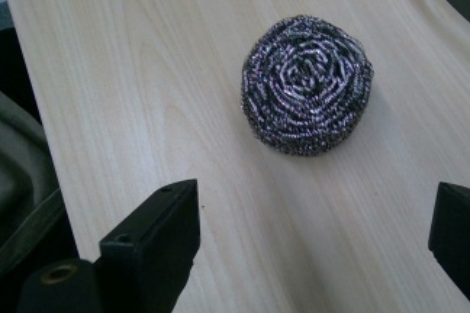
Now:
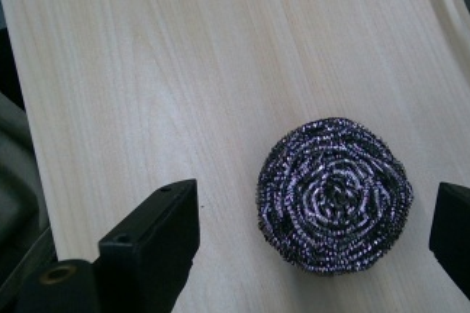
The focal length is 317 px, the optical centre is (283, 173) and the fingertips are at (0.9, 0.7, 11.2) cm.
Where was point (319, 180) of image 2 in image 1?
[292, 59]
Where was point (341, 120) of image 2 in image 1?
[307, 17]
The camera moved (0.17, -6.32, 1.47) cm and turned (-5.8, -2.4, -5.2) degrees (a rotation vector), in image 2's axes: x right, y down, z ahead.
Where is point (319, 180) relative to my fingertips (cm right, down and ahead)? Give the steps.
In image 1: (292, 59)
Lens distortion: small
Without the rotation = (292, 59) rotated by (5.8, 2.4, 5.2) degrees = (318, 23)
Disparity in y = 23 - 180 = -157 px
Pixels from centre = 23 - 173 = -150 px
Depth = (focal length × move down - pixels from centre × move ahead) / disparity = (317 × (-6.32) - (-150) × 1.47) / (-157) = (-2003.44 - (-220.5)) / (-157) = -1782.94 / (-157) = 11.4 cm
Right of the camera = (x - centre x) × depth / focal length = (319 - 283) × 11.4 / 317 = 1.3 cm
Down from the camera = (y - centre y) × depth / focal length = (180 - 173) × 11.4 / 317 = 0.3 cm
From the fingertips = (right, down, depth) - fingertips = (1.3, 0.3, 11.4) - (0.9, 0.7, 11.2) = (0.4, -0.4, 0.2) cm
Between the fingers? yes
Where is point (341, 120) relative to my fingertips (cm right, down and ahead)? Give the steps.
In image 1: (307, 17)
Lens distortion: small
Without the rotation = (307, 17) rotated by (5.8, 2.4, 5.2) degrees = (339, -22)
Disparity in y = -22 - 120 = -142 px
Pixels from centre = -22 - 173 = -195 px
Depth = (focal length × move down - pixels from centre × move ahead) / disparity = (317 × (-6.32) - (-195) × 1.47) / (-142) = (-2003.44 - (-286.65)) / (-142) = -1716.79 / (-142) = 12.1 cm
Right of the camera = (x - centre x) × depth / focal length = (341 - 283) × 12.1 / 317 = 2.2 cm
Down from the camera = (y - centre y) × depth / focal length = (120 - 173) × 12.1 / 317 = -2.0 cm
From the fingertips = (right, down, depth) - fingertips = (2.2, -2.0, 12.1) - (0.9, 0.7, 11.2) = (1.3, -2.7, 0.9) cm
Between the fingers? no
